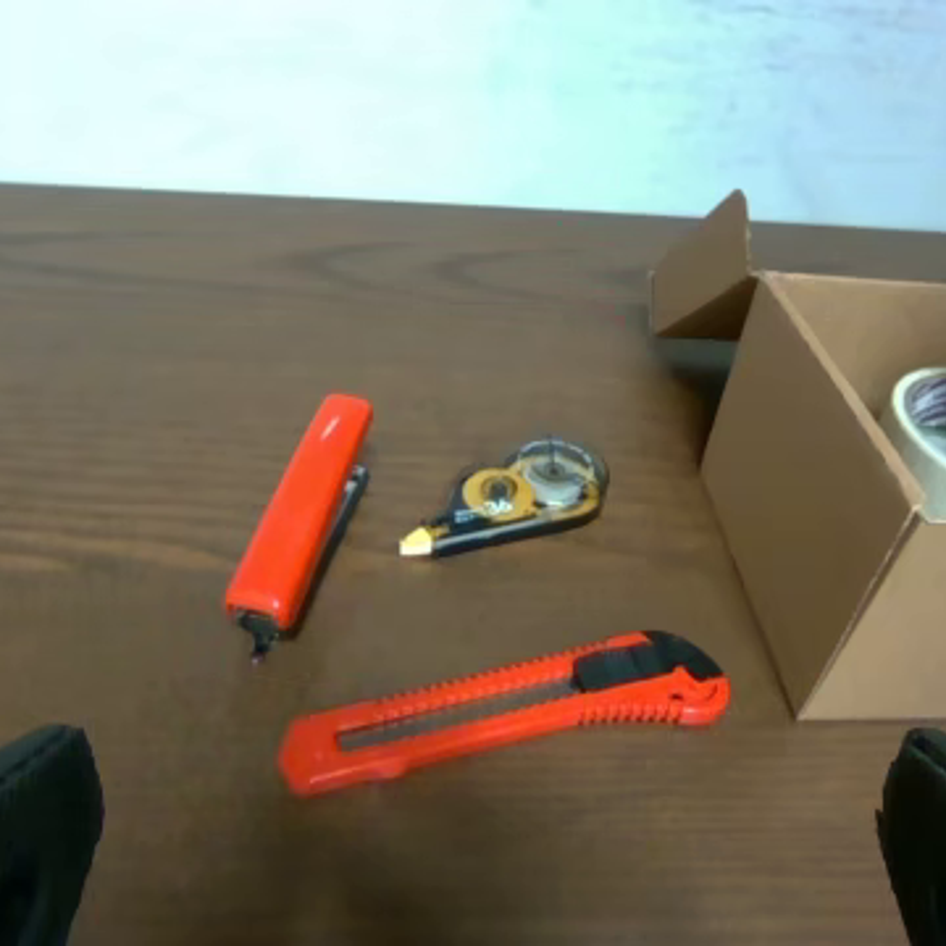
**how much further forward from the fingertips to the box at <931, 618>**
137 mm

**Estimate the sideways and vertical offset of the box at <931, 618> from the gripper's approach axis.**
right 133 mm and down 77 mm

